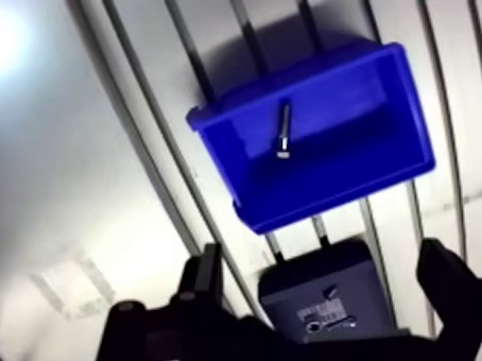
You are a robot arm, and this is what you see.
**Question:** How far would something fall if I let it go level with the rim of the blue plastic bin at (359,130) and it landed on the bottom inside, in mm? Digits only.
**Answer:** 69

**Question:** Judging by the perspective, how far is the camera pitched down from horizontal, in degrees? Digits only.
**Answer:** 64

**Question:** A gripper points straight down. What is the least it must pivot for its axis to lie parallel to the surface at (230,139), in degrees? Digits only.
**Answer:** 25

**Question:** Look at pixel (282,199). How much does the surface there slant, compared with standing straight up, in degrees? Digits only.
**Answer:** 10

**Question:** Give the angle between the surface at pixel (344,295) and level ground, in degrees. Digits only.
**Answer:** 1

